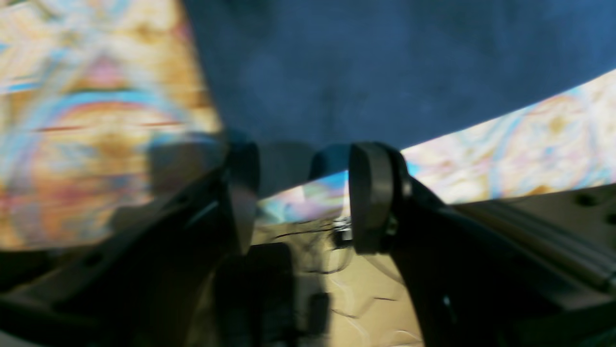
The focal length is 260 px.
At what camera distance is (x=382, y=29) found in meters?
0.124

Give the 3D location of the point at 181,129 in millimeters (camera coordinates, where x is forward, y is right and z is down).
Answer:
(117, -59, -21)

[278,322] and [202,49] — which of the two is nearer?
[202,49]

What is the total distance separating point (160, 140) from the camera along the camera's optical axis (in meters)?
0.116

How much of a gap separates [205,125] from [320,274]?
10.2cm

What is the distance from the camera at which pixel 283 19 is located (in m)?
0.114

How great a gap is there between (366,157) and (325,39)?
0.218ft

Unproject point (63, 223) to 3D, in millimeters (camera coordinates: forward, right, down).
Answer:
(116, -112, 21)

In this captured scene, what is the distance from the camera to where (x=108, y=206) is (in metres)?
0.118

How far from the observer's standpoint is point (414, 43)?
5.07 inches

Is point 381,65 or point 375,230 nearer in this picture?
point 375,230

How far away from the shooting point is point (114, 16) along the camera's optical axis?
0.100 metres

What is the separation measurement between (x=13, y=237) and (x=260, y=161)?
0.114 meters

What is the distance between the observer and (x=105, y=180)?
0.115 meters

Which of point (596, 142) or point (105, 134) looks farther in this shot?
point (596, 142)

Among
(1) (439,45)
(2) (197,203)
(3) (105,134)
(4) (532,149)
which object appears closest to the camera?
(2) (197,203)

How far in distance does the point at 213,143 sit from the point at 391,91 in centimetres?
9.2

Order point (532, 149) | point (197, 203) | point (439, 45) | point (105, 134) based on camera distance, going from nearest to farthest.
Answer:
point (197, 203) < point (105, 134) < point (439, 45) < point (532, 149)

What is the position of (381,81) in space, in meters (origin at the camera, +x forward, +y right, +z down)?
(0.131, 0.035, -0.047)

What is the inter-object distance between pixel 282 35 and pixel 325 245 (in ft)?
0.355

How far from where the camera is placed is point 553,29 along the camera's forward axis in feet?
0.465

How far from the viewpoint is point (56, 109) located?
0.342 feet

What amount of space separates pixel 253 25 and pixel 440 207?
10.3 cm
